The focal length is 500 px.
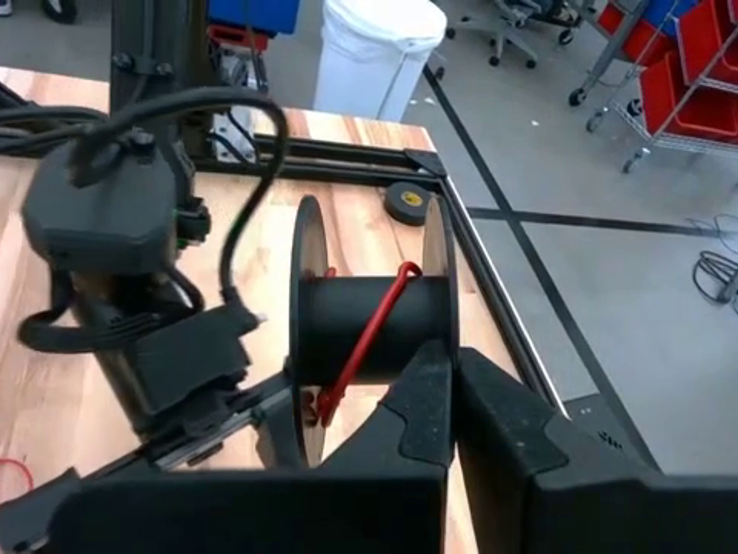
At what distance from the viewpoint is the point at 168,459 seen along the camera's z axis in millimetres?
262

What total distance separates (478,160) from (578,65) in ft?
6.86

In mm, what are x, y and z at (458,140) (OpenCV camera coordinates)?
(463, -697, 2527)

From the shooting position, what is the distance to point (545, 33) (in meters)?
4.09

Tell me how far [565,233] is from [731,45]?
55.67 inches

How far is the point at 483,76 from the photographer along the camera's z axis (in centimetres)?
315.8

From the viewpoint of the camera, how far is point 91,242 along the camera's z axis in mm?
224

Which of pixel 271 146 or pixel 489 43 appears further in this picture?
pixel 489 43

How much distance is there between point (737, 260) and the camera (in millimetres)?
2502

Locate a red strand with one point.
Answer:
(374, 331)

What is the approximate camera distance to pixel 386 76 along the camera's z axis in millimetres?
1771

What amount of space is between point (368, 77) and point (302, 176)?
1.19 m

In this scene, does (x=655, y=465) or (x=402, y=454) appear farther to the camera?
(x=655, y=465)

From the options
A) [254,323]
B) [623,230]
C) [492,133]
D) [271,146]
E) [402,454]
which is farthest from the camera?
[492,133]

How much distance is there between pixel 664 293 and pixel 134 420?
2366 mm

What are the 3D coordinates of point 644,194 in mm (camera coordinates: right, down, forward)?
(1559, -465, 2698)

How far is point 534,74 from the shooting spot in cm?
342.7

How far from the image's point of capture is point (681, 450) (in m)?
1.57
